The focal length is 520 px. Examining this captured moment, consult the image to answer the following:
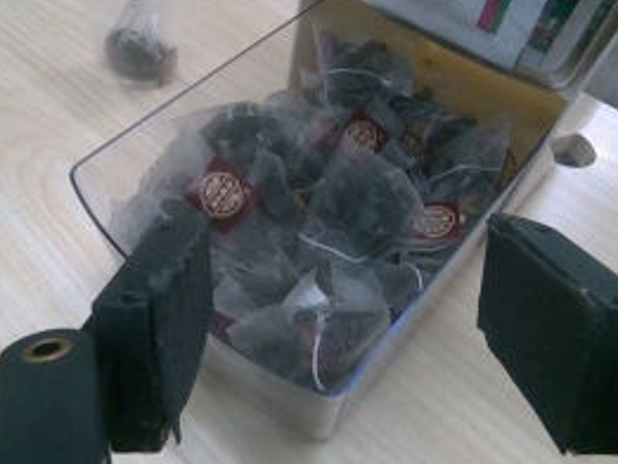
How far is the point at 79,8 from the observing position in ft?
1.191

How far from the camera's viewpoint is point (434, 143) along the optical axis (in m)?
0.228

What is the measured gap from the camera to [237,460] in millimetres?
183

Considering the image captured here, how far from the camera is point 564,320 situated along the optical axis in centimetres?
7.5

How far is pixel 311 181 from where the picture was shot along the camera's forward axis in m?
0.214

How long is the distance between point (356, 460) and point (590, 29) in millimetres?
168

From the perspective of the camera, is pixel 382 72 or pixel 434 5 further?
pixel 382 72

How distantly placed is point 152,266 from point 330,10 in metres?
0.189

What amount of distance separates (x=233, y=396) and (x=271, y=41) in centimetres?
15.0

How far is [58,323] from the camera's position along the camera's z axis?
20.5 cm

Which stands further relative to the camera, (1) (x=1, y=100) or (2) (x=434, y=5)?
(1) (x=1, y=100)

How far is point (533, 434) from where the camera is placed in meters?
0.206

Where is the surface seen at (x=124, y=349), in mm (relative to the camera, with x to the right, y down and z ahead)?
(-25, 16, 69)

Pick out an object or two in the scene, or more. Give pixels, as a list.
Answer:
- open tray (150, 157)

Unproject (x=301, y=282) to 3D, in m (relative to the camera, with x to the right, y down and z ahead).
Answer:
(-0.002, 0.017, 0.175)

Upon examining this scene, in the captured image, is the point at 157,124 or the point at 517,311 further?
the point at 157,124

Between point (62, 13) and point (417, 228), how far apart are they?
309 millimetres

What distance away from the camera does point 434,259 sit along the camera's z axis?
0.198 metres
